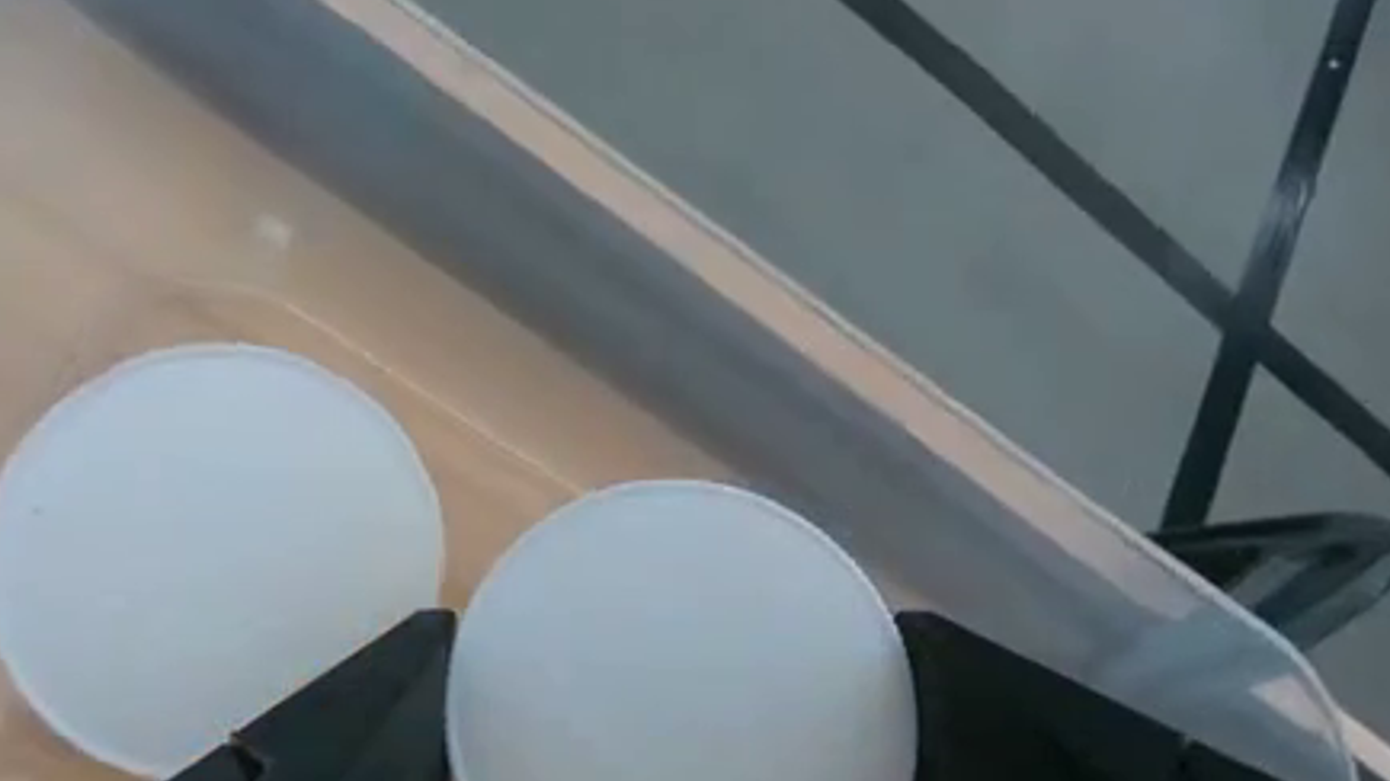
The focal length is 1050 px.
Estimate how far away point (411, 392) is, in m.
0.20
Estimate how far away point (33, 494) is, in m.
0.11
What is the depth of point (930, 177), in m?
1.40
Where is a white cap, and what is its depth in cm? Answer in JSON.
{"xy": [216, 548], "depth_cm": 11.7}
